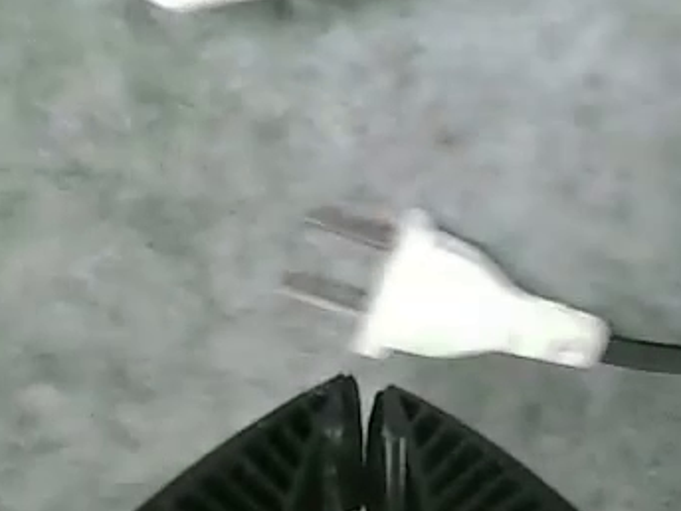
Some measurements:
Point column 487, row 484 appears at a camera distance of 10.9 cm.
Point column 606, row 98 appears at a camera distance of 14.2 cm.
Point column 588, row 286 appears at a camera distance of 15.6 cm.
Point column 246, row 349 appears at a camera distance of 16.0 cm.
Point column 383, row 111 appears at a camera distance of 14.3 cm.
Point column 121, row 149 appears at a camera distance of 14.6 cm.
